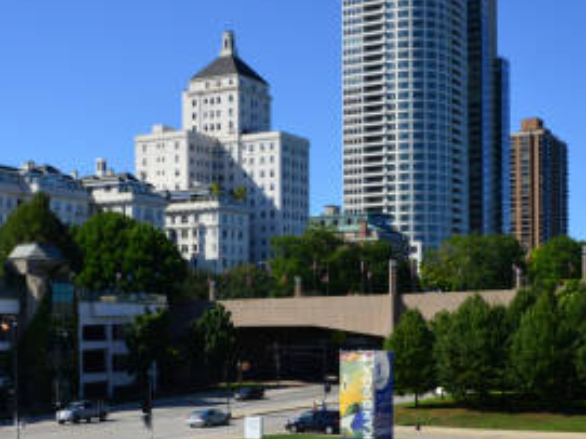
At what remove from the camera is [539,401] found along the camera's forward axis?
73.5m

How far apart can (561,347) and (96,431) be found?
102ft

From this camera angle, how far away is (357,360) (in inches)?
2069

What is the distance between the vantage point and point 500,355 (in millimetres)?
70394

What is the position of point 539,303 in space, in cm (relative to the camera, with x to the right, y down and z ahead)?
(1659, 572, 6954)

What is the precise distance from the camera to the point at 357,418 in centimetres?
5300

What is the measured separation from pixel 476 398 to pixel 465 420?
6606 millimetres

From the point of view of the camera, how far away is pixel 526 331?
68844 millimetres

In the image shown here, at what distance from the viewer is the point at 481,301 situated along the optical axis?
71942mm

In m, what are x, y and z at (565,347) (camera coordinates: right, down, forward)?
(18.10, 8.52, 68.55)

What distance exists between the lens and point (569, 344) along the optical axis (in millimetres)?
68690

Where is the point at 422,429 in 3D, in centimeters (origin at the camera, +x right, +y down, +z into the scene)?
(846, 1372, 6673)

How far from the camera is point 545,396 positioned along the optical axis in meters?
69.9

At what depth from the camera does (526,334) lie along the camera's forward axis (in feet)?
226
